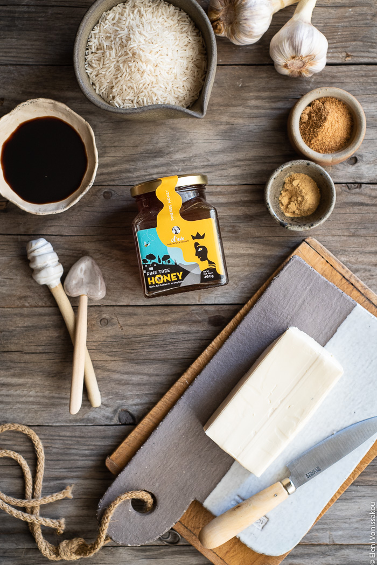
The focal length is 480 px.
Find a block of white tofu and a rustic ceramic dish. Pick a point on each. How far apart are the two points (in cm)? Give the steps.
Block of white tofu: pixel (274, 400), depth ≈ 40.0 cm
Rustic ceramic dish: pixel (355, 133), depth ≈ 41.6 cm
Offset across the image ≈ 23.6 cm
Depth offset = 41.6 − 40.0 = 1.6 cm
Total distance = √(offset across the image² + depth offset²) = √(23.6² + 1.6²) = 23.7 cm
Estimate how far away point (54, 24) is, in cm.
43.8
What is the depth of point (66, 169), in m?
0.418
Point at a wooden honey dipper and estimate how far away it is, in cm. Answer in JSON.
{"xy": [53, 281], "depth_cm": 43.4}
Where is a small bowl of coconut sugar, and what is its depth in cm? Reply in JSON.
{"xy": [327, 125], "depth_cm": 41.1}
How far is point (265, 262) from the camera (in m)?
0.448
